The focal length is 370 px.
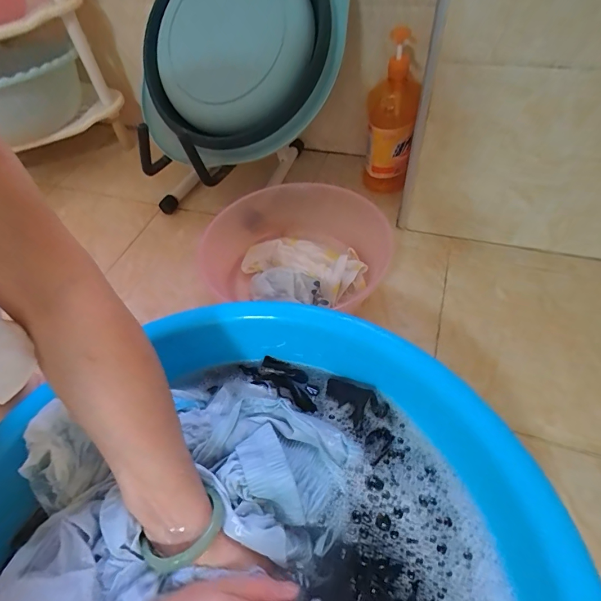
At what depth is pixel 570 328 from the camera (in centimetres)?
53.7

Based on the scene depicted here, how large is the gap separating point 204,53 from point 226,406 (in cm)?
59.0

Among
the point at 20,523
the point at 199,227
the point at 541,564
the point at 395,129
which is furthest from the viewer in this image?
the point at 199,227

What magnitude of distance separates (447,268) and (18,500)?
64.6 cm

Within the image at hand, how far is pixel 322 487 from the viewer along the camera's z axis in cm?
35.0

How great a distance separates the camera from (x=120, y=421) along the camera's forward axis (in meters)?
0.276

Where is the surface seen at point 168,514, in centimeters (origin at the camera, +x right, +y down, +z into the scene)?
(-10.4, 17.0, 29.4)

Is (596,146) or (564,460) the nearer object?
(564,460)

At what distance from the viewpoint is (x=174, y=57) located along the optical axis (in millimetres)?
639

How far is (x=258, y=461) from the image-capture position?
33.2 centimetres

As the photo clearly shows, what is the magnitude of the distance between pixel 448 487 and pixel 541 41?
473 mm

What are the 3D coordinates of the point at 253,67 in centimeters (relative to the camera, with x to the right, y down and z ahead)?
(-7.8, -38.6, 61.3)

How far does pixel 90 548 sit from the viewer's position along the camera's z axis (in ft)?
0.930

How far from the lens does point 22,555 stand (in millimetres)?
324

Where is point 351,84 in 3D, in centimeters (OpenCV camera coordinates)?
(9.9, -41.9, 72.1)

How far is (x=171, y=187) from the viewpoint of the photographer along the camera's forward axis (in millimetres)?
869

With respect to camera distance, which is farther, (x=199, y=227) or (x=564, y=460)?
(x=199, y=227)

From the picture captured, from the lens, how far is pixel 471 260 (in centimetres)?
65.0

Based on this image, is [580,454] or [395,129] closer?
[580,454]

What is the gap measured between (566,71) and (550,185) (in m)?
0.161

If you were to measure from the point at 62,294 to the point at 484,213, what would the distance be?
2.108 feet

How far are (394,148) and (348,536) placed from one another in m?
0.642

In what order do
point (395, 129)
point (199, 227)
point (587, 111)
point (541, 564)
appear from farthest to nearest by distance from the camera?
point (199, 227) → point (395, 129) → point (587, 111) → point (541, 564)
